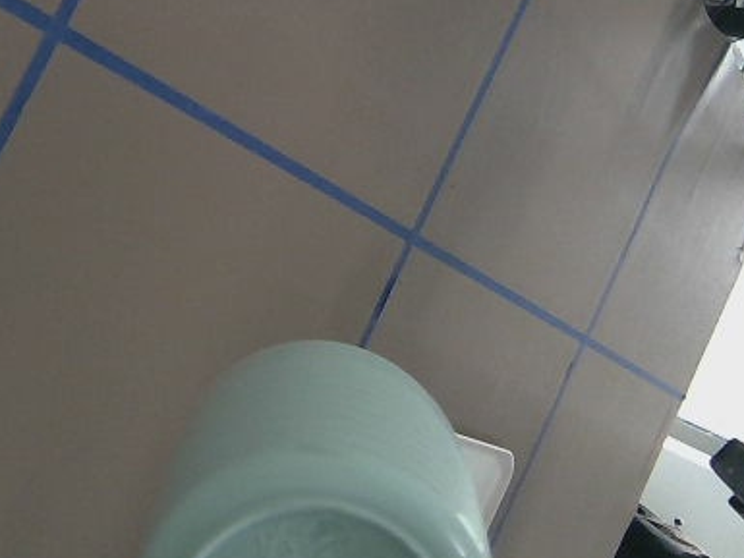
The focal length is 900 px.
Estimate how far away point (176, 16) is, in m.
0.548
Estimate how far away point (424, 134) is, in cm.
73.8
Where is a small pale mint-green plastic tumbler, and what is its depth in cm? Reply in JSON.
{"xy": [321, 501], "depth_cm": 13.3}
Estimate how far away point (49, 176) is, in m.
0.518
